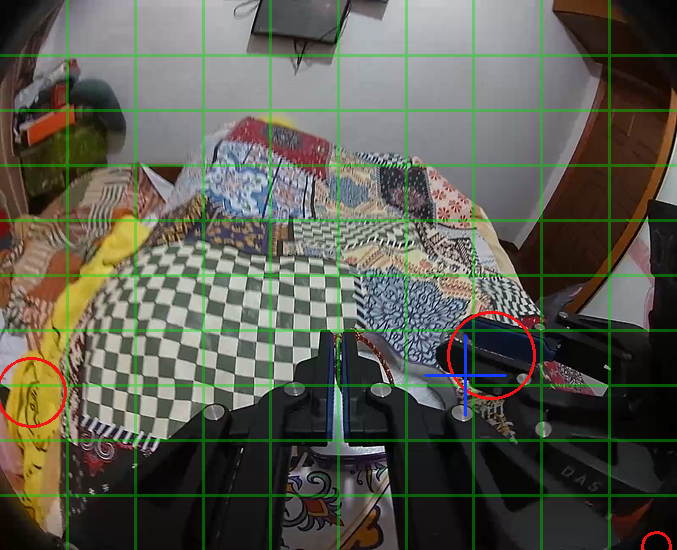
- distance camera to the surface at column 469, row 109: 1.160 m
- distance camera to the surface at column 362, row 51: 0.918 m
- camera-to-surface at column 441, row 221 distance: 0.611 m
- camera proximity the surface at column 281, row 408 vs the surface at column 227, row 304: the surface at column 281, row 408
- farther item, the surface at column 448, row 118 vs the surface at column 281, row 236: the surface at column 448, row 118
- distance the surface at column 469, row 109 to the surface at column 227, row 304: 1.613 m
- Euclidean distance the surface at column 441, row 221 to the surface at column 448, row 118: 1.030 m
